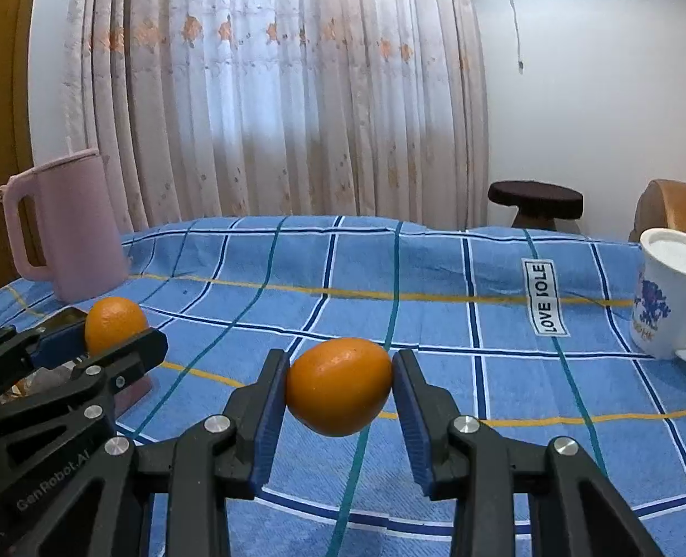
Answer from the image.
Q: Find the depth of pixel 165,211. Answer in m. Digits only.
A: 1.014
Q: Estimate the camera's range to pixel 356,511. Answer in m. Digits only.
A: 0.150
Q: Find the distance between pixel 380,310 and the camera. Answer in m. Digits only.
A: 0.336
Q: What's the length of the vector from pixel 278,227 to pixel 345,442? Answer in m. Digits only.
A: 0.305
Q: I'm checking: pixel 345,442 further than 0.38 meters from the camera?
A: No
Q: the camera and pixel 283,238 less than 0.6 meters apart?
A: Yes
Q: What depth does the camera see pixel 278,227 at? Answer in m. Digits only.
A: 0.436
Q: Need depth of pixel 360,191 from the camera. Answer in m. Digits only.
A: 1.523
